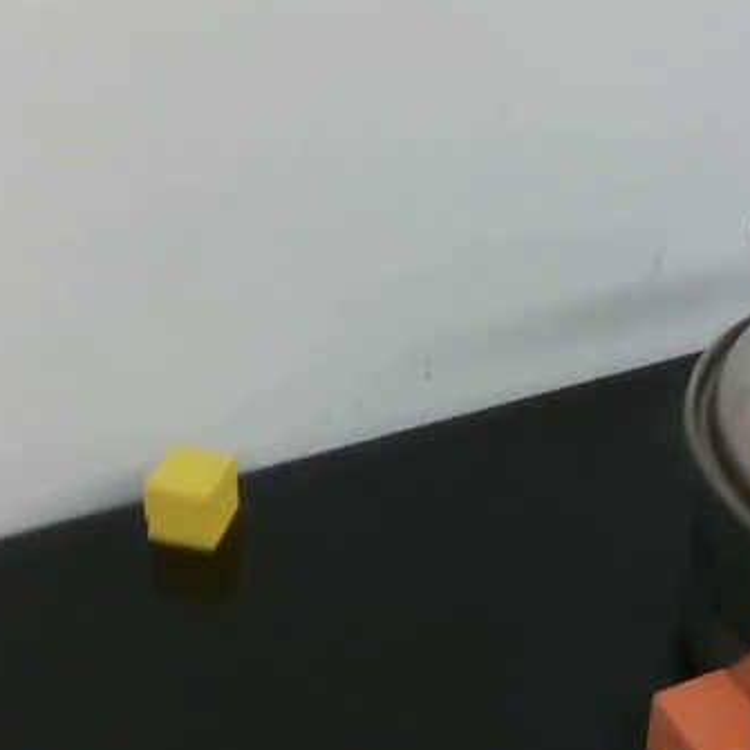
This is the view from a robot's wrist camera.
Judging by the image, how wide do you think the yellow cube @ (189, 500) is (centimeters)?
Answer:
about 5.0 centimeters
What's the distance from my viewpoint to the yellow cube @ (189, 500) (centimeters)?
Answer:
about 66.7 centimeters
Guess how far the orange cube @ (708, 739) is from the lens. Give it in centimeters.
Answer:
about 54.0 centimeters
